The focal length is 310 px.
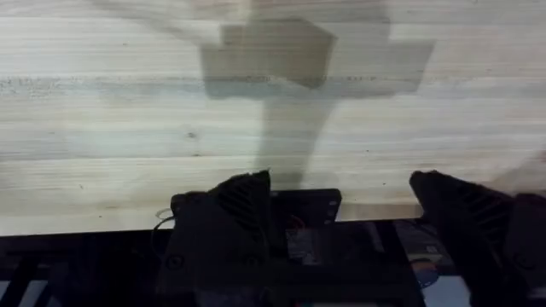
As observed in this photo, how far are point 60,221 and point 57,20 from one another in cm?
26.0

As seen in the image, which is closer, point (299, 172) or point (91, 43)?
point (91, 43)

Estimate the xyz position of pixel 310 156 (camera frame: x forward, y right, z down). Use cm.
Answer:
(33.1, 4.2, 0.0)

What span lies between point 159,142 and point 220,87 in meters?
0.089

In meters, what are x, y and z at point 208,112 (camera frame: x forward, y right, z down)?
(0.282, -0.056, -0.040)

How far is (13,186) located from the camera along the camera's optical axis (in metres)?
0.330

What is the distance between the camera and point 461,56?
0.855 feet

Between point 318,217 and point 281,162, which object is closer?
point 281,162

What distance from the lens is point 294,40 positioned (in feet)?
0.787

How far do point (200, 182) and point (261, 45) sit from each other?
6.73 inches

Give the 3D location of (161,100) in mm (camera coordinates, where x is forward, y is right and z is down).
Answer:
(269, -94, -49)

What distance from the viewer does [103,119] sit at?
27.9 cm

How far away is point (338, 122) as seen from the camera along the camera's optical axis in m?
0.301

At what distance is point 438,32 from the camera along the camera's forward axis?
0.244 meters

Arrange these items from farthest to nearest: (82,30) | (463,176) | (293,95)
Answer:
(463,176), (293,95), (82,30)

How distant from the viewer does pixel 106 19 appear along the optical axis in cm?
21.9

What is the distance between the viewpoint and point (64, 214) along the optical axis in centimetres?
36.9

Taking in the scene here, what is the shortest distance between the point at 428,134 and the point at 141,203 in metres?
0.328

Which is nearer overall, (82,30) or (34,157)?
(82,30)

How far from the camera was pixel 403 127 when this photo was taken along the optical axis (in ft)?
1.023

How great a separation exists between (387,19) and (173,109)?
19.0cm

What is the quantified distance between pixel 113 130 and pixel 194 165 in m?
0.084

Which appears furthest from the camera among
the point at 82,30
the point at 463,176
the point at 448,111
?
the point at 463,176
